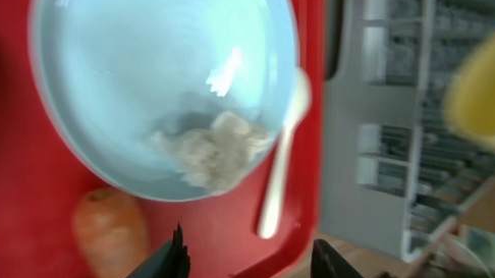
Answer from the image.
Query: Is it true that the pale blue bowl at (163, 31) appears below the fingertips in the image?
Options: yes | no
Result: no
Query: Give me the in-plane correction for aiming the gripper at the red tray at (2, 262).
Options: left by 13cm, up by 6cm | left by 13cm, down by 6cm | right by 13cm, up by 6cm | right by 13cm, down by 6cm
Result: left by 13cm, down by 6cm
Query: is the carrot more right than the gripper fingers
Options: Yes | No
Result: No
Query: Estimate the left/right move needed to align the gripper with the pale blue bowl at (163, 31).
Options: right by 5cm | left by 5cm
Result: left by 5cm
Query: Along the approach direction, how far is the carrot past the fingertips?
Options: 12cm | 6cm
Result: 6cm
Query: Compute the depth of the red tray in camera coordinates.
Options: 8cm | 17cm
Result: 17cm
